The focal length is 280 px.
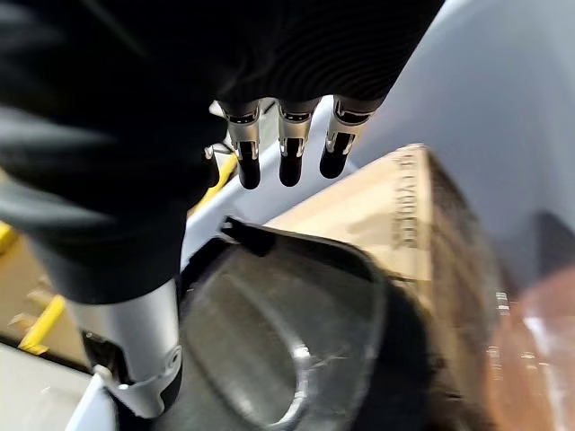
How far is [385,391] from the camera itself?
0.116 m

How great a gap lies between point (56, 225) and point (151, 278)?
0.077 feet

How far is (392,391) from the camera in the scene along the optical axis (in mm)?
117

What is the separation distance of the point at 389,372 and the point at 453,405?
2.06 inches

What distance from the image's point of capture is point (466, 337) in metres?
0.171

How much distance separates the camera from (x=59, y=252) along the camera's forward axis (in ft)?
0.186

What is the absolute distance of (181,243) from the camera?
71 millimetres

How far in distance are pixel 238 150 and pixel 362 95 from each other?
0.079 metres

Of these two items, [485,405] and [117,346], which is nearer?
[117,346]

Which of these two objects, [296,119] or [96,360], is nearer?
[96,360]

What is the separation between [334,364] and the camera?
15.8 cm

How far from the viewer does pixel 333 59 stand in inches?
2.75

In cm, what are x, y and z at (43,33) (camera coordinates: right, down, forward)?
(-3.1, -2.6, 3.7)

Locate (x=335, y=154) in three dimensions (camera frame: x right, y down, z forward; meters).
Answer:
(0.033, -0.040, 0.153)

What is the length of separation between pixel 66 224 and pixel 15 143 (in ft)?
0.049

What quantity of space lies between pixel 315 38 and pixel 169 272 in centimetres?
6.4

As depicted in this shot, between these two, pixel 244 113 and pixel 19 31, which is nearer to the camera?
pixel 19 31

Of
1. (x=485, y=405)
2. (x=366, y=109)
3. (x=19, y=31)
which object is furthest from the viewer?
(x=485, y=405)

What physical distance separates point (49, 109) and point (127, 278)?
0.037 meters

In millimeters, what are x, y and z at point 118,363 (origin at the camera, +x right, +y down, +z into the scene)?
(-43, 37, 79)

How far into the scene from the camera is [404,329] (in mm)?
130

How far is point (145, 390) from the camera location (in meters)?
0.086

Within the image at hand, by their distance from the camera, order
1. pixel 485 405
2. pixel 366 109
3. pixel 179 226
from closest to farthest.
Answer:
pixel 179 226, pixel 366 109, pixel 485 405
